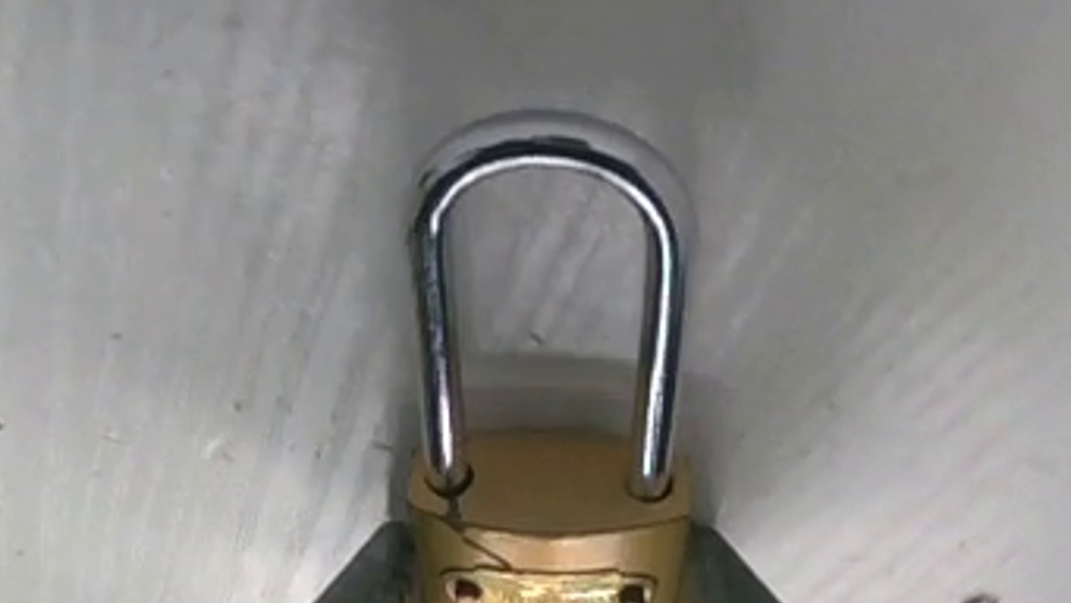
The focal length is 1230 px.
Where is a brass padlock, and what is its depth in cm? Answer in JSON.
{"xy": [551, 535], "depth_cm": 12.5}
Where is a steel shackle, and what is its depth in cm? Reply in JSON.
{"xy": [510, 142], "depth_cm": 10.4}
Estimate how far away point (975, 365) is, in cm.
12.2
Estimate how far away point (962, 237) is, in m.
0.109
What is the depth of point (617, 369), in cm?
12.5
